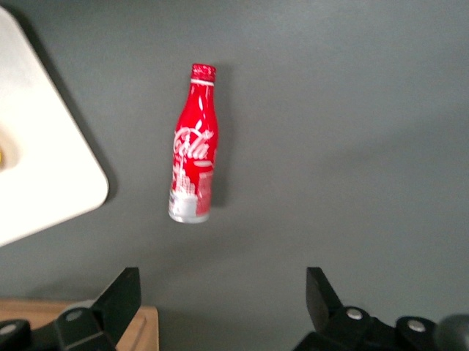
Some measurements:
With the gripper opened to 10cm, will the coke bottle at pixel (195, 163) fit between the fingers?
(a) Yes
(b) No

(a) Yes

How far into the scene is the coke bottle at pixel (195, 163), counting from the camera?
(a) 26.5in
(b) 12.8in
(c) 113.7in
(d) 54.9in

(b) 12.8in

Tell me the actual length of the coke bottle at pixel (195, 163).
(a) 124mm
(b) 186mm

(b) 186mm

